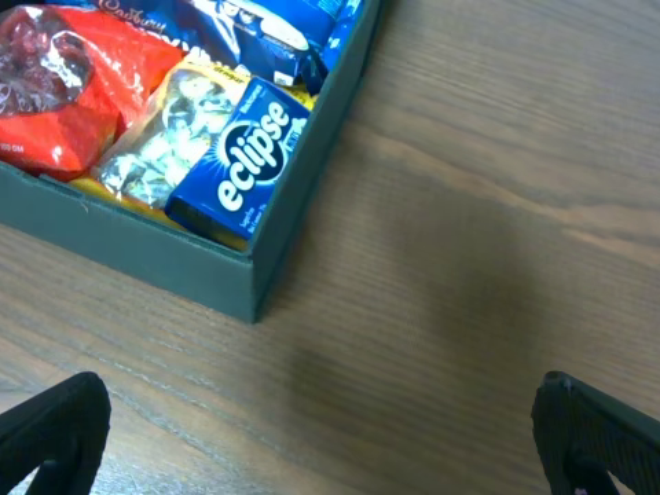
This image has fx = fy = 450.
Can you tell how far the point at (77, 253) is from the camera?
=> about 21.3 centimeters
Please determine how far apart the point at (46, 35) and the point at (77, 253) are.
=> about 10.7 centimeters
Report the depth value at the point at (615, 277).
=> about 25.6 centimeters
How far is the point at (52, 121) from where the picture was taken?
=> about 18.7 centimeters
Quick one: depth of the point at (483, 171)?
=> about 27.3 centimeters
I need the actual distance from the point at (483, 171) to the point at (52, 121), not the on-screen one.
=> about 22.9 centimeters
